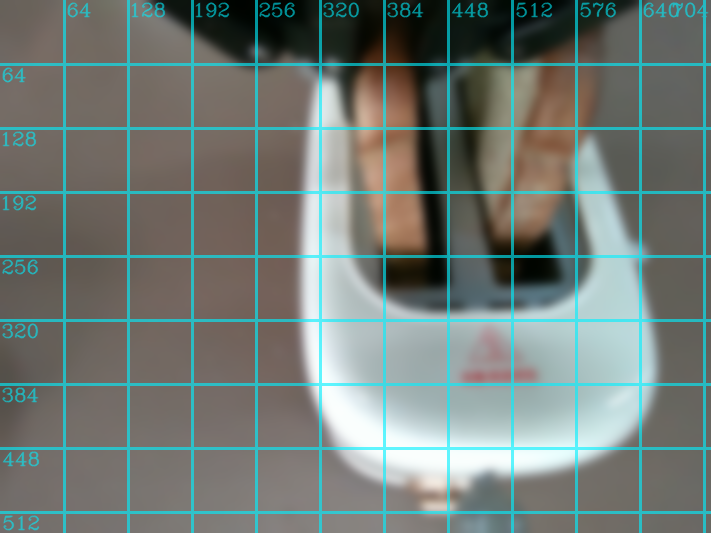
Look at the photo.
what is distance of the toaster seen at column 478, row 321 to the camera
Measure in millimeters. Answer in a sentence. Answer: The camera is separated from the toaster seen at column 478, row 321 by 147 mm.
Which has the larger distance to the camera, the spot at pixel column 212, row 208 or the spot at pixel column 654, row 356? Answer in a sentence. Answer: Of the spot at pixel column 212, row 208 and the spot at pixel column 654, row 356, the more distant from the viewpoint is the spot at pixel column 212, row 208.
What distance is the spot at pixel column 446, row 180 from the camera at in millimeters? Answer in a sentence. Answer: As far as I can tell, the spot at pixel column 446, row 180 is 182 mm from the camera.
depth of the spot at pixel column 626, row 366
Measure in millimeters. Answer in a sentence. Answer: From the lens, the spot at pixel column 626, row 366 is about 138 mm away.
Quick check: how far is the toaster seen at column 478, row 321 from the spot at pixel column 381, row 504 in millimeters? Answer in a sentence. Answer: The toaster seen at column 478, row 321 and the spot at pixel column 381, row 504 sit about 178 mm from each other.
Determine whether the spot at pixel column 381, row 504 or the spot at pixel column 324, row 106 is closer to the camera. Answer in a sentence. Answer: Comparing the spot at pixel column 381, row 504 and the spot at pixel column 324, row 106, the smaller distance from the camera belongs to the spot at pixel column 324, row 106.
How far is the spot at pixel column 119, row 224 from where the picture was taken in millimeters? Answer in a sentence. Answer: In this image, the depth of the spot at pixel column 119, row 224 is roughly 369 mm.
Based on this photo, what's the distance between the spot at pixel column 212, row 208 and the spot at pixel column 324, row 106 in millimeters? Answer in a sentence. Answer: A string stretched from the spot at pixel column 212, row 208 to the spot at pixel column 324, row 106 would measure 206 mm.
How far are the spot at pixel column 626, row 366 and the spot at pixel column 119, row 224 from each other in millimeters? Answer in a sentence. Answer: Taking depth into account, the spot at pixel column 626, row 366 and the spot at pixel column 119, row 224 are 376 mm apart.
